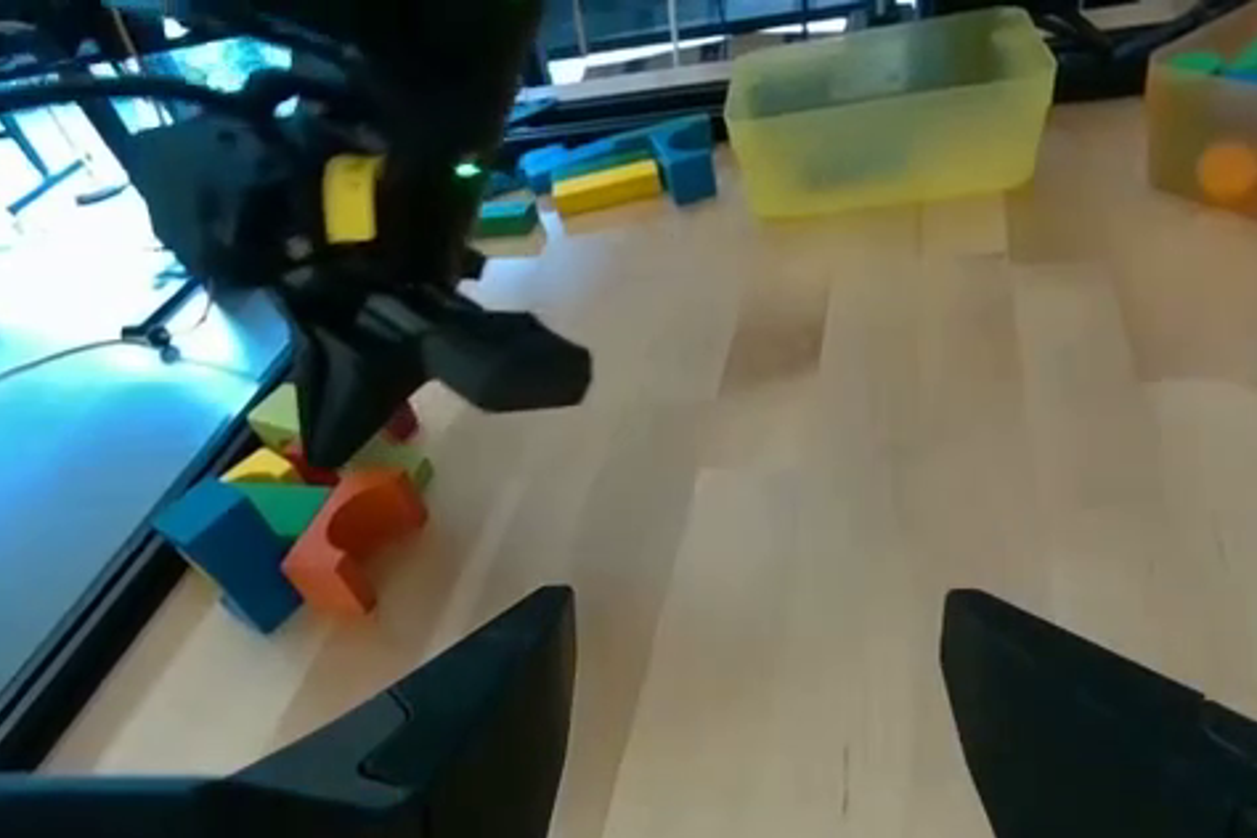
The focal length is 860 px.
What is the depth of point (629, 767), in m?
0.287
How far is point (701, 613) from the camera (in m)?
0.327
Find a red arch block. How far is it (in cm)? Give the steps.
Pixel: (372, 515)
Edge pixels: (314, 605), (402, 473)
Apparent span = sqrt((402 - 314)^2 + (605 - 473)^2) = 159 px
Real span ≈ 6.8 cm
Distance = focal length * real span / apparent span = 860 * 6.8 / 159 = 36.8 cm
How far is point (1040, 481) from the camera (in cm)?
34.0
